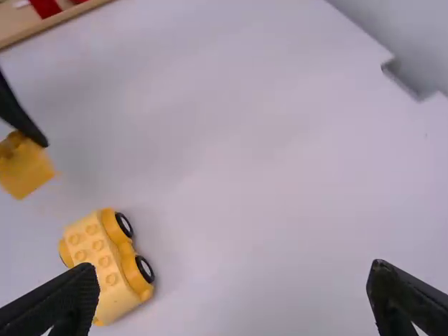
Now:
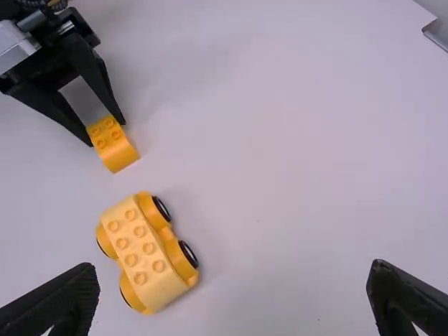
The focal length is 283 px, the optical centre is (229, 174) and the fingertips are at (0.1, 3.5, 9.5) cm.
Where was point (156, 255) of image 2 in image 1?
[110, 268]
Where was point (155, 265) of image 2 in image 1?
[108, 278]
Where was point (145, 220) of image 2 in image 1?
[105, 235]
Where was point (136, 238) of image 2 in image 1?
[94, 252]
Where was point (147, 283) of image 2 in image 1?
[100, 295]
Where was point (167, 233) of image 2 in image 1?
[126, 248]
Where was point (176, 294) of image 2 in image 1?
[128, 307]
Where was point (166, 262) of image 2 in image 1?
[119, 275]
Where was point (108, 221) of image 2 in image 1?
[70, 234]
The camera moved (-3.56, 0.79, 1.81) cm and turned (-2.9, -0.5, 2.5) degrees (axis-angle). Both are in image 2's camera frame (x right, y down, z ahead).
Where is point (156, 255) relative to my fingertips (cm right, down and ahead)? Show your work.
Same point in image 1: (110, 268)
Lens distortion: small
With the camera's turn undone = (110, 268) rotated by (2.9, 0.5, -2.5) degrees = (119, 257)
Shift in x = 119 − 156 = -37 px
Pixels from centre = 119 − 229 = -110 px
Depth = (focal length × move right − pixels from centre × move ahead) ÷ shift = (283 × (-3.56) − (-110) × 1.81) ÷ (-37) = (-1007.48 − (-199.1)) ÷ (-37) = -808.38 ÷ (-37) = 21.8 cm
Right of the camera = (x − centre x) × depth ÷ focal length = (156 − 229) × 21.8 ÷ 283 = -5.6 cm
Down from the camera = (y − centre y) × depth ÷ focal length = (255 − 174) × 21.8 ÷ 283 = 6.2 cm
Offset = (right, down, depth) − fingertips = (-5.6, 6.2, 21.8) − (0.1, 3.5, 9.5) = (-5.7, 2.7, 12.3) cm
Between the fingers? no
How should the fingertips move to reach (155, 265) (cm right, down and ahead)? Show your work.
Same point in image 1: (108, 278)
Lens distortion: small
With the camera's turn undone = (108, 278) rotated by (2.9, 0.5, -2.5) degrees = (117, 267)
Shift in x = 117 − 155 = -38 px
Pixels from centre = 117 − 229 = -112 px
Depth = (focal length × move right − pixels from centre × move ahead) ÷ shift = (283 × (-3.56) − (-112) × 1.81) ÷ (-38) = (-1007.48 − (-202.72)) ÷ (-38) = -804.76 ÷ (-38) = 21.2 cm
Right of the camera = (x − centre x) × depth ÷ focal length = (155 − 229) × 21.2 ÷ 283 = -5.5 cm
Down from the camera = (y − centre y) × depth ÷ focal length = (265 − 174) × 21.2 ÷ 283 = 6.8 cm
Offset = (right, down, depth) − fingertips = (-5.5, 6.8, 21.2) − (0.1, 3.5, 9.5) = (-5.6, 3.3, 11.7) cm
Between the fingers? no
